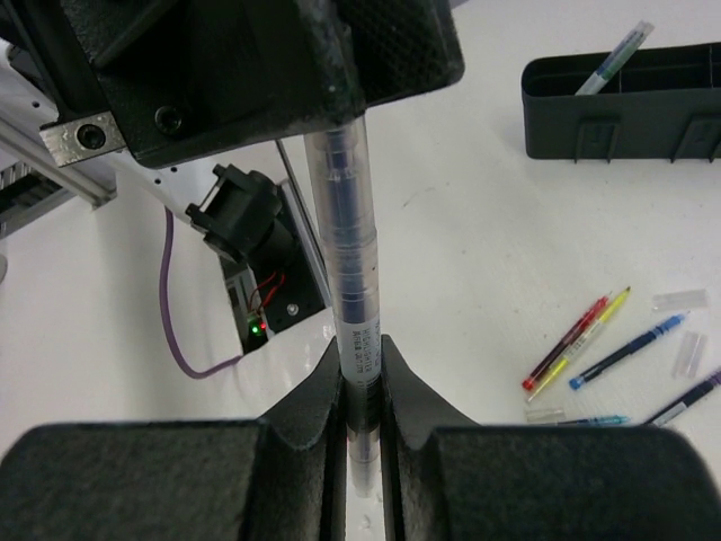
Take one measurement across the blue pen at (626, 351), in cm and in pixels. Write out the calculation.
Real size ~ 12.0 cm
Edge pixels: (570, 387), (683, 315)
Size in pixels = sqrt((683 - 570)**2 + (387 - 315)**2) = 134 px
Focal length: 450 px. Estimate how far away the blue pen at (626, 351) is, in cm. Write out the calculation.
Depth = focal length * real size / size in pixels = 450 * 12.0 / 134 = 40.3 cm
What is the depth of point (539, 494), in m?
0.03
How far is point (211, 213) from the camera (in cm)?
42.4
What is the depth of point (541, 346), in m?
0.42
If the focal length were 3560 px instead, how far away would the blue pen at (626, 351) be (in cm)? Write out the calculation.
Depth = focal length * real size / size in pixels = 3560 * 12.0 / 134 = 318.8 cm
